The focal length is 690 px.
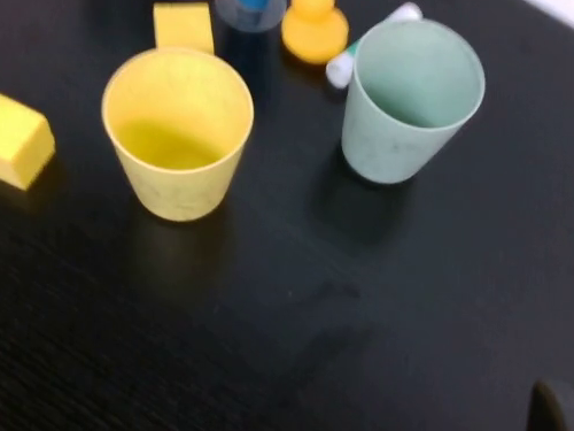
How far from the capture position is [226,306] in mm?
423

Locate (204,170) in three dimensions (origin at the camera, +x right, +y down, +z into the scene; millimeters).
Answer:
(-43, -24, 367)

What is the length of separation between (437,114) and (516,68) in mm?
127

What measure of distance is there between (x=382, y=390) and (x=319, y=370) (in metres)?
0.040

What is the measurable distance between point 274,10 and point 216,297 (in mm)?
233

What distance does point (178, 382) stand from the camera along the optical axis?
1.307 ft

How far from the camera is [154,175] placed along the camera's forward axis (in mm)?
366

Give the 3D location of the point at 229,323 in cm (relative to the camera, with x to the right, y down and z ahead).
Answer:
(-3.5, 6.5, 41.8)

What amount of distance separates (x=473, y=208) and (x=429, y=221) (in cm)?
3.5

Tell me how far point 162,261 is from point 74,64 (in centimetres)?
15.6

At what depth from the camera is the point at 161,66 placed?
38.7 cm

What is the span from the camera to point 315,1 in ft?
1.632

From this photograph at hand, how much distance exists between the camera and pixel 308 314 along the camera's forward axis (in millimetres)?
429

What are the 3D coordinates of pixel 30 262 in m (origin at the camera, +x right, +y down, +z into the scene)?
(-0.152, 0.028, 0.416)

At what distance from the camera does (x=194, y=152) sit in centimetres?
45.9

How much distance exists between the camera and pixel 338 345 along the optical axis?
42.3 centimetres

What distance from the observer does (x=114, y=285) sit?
0.417 m

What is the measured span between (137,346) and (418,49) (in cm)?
25.4

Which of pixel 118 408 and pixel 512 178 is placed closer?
pixel 118 408

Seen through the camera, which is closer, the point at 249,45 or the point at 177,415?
the point at 177,415

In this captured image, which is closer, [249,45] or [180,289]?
[180,289]
